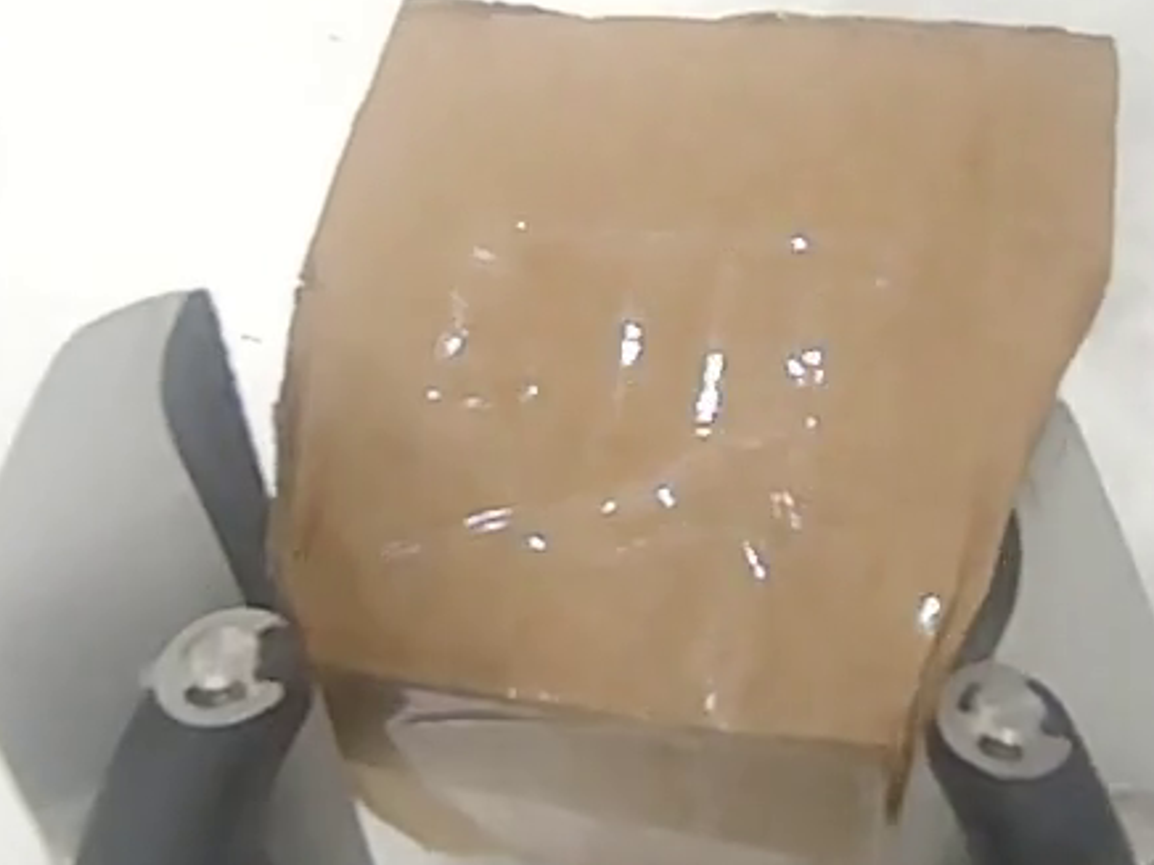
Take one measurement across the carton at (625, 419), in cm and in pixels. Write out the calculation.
True size ≈ 6.8 cm
Edge pixels: (286, 358), (1015, 490)
Size in pixels = √((1015 − 286)² + (490 − 358)²) = 741 px
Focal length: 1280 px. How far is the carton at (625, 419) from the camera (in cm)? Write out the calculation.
Distance = focal length × true size / size in pixels = 1280 × 6.8 / 741 = 11.7 cm
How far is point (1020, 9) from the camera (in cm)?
25.4
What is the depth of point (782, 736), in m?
0.099
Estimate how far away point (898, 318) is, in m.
0.116
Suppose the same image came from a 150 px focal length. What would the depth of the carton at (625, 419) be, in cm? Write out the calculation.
Distance = focal length × true size / size in pixels = 150 × 6.8 / 741 = 1.4 cm
